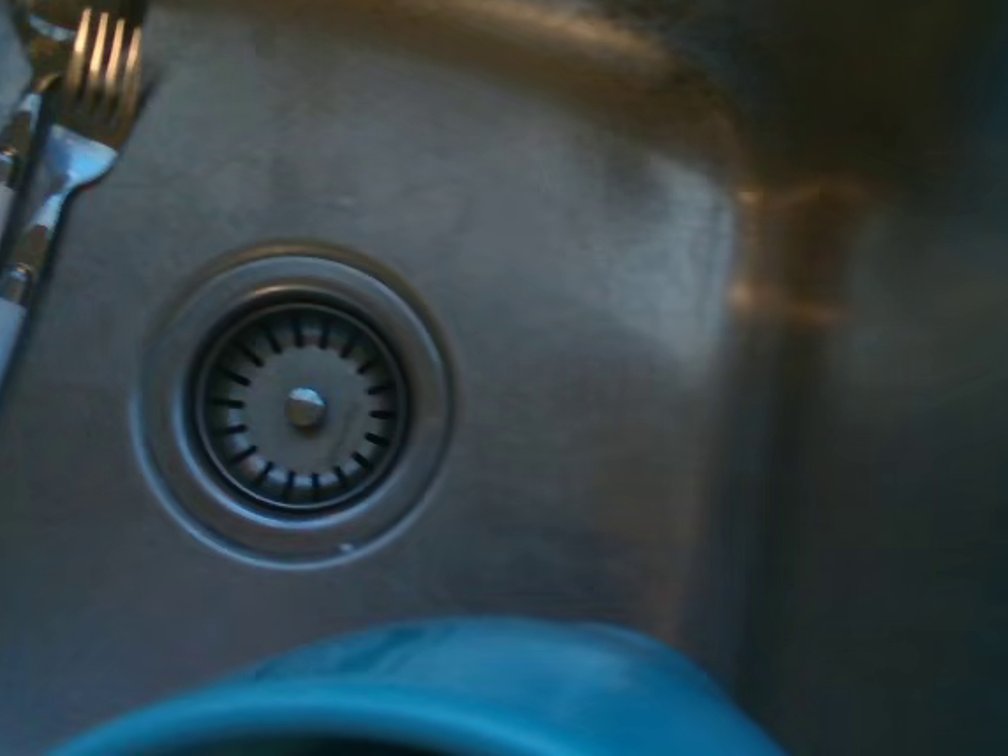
the round drain at (298,386) depth estimate:
40.9 centimeters
width of the round drain at (298,386) in scene:
8.0 centimeters
